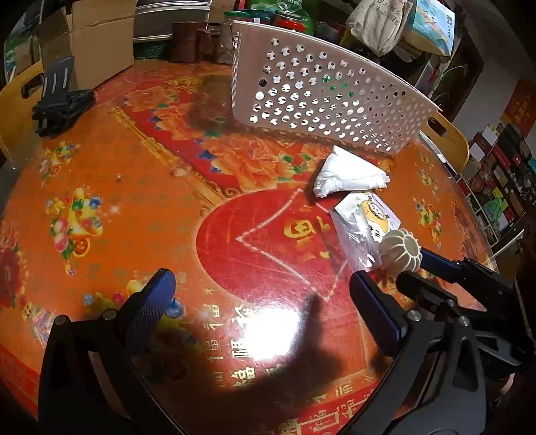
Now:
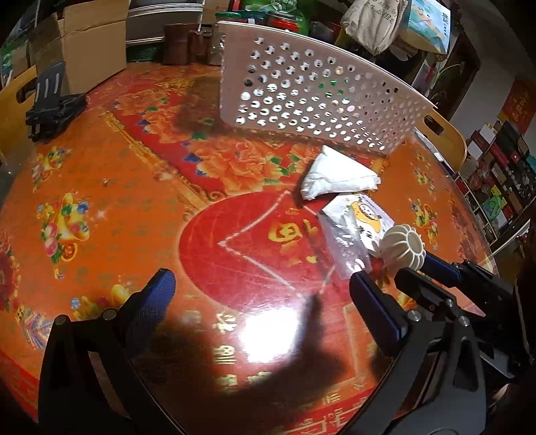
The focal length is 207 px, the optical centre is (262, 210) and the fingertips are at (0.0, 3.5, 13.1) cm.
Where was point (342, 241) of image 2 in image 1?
[354, 237]
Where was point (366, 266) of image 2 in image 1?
[377, 262]
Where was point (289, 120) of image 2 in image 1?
[300, 120]
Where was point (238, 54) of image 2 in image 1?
[254, 55]
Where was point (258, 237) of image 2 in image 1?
[273, 233]
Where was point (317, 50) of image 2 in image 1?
[329, 53]
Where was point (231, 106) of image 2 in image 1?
[245, 105]
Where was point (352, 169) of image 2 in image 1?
[362, 168]
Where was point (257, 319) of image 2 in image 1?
[275, 312]
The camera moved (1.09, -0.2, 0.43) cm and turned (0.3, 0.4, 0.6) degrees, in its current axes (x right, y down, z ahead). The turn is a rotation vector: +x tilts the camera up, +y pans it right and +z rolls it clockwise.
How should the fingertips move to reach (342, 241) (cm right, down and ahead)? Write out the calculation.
Same point in image 1: (354, 237)
Lens distortion: too large to triangulate
Estimated depth ≈ 15.7 cm
Right of the camera ≈ 6.5 cm
Down from the camera ≈ 2.5 cm
From the fingertips = (right, down, depth) - fingertips = (6.5, 2.5, 15.7) - (0.0, 3.5, 13.1) = (6.5, -1.0, 2.6) cm
Between the fingers? no
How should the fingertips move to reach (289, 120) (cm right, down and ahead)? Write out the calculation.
Same point in image 1: (300, 120)
Lens distortion: small
With the camera's turn undone = (300, 120) rotated by (-0.3, -0.4, -0.6) degrees = (297, 121)
Disparity in x = 297 - 289 = 8 px, too small to triangulate
Estimated depth ≈ 21.1 cm
Right of the camera ≈ 3.0 cm
Down from the camera ≈ -9.9 cm
From the fingertips = (right, down, depth) - fingertips = (3.0, -9.9, 21.1) - (0.0, 3.5, 13.1) = (3.0, -13.4, 8.0) cm
Between the fingers? no
